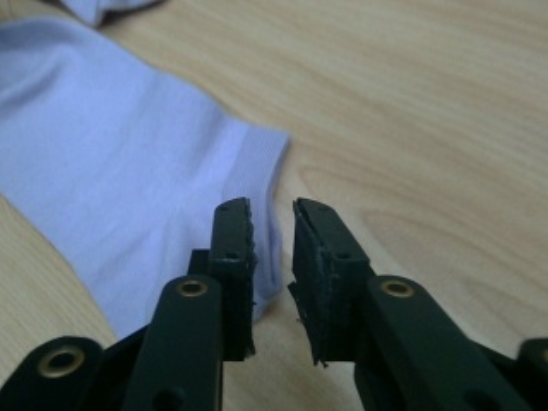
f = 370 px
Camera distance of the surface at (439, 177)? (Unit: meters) 0.142 m
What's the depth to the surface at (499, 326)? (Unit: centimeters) 11.9 cm
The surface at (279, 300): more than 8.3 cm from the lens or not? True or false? true
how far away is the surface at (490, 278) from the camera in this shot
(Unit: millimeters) 126 mm
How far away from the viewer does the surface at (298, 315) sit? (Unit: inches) 4.8 in
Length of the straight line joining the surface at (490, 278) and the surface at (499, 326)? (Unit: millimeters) 15 mm
